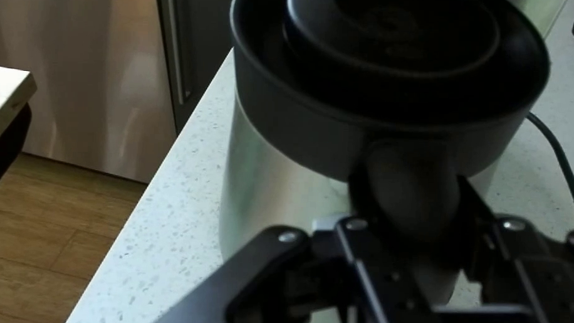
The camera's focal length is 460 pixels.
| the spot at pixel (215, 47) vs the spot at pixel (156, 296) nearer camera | the spot at pixel (156, 296) |
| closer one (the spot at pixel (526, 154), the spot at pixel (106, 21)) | the spot at pixel (526, 154) |
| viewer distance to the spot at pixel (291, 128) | 15.7 centimetres |
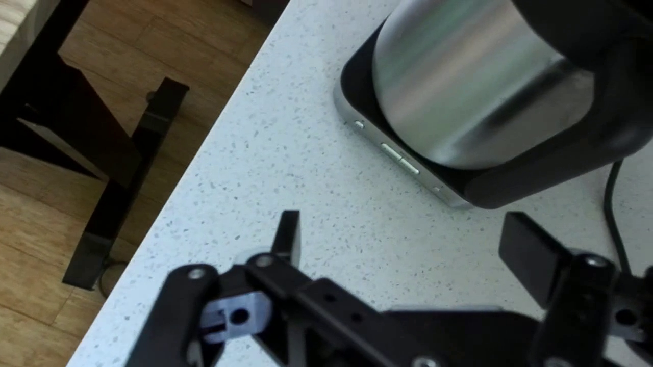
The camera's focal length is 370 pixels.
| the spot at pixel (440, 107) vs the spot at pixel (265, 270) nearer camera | the spot at pixel (265, 270) |
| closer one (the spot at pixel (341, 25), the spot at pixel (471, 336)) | the spot at pixel (471, 336) |
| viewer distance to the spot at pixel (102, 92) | 116.6 centimetres |
